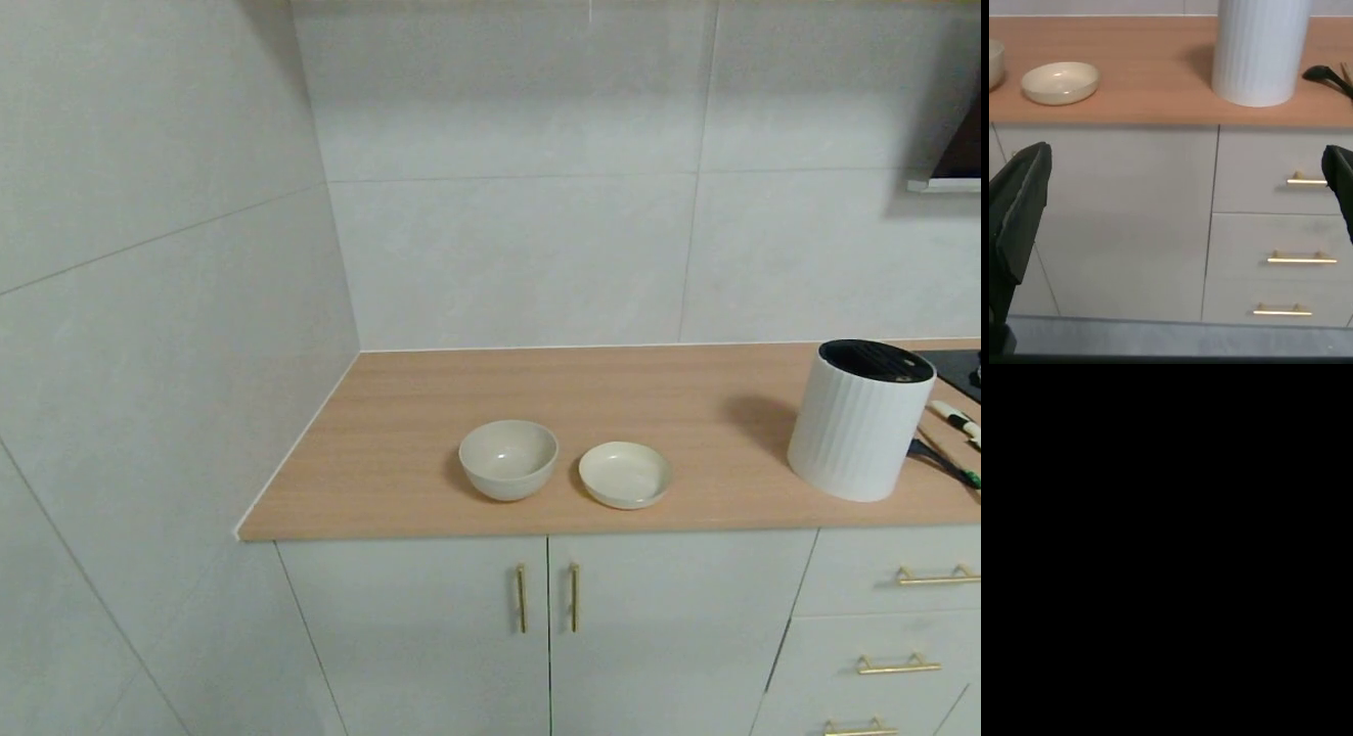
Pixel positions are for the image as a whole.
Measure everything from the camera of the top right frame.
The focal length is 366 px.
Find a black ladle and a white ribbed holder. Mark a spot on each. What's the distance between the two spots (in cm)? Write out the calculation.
Black ladle: pixel (1322, 73), depth ≈ 58.9 cm
White ribbed holder: pixel (1265, 33), depth ≈ 47.2 cm
Gap across the image ≈ 12.7 cm
Depth gap = 58.9 − 47.2 = 11.7 cm
Straight-line distance = √(gap across the image² + depth gap²) = √(12.7² + 11.7²) = 17.3 cm
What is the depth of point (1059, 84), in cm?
60.3
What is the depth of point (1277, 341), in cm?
93.1
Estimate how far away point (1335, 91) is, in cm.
57.0
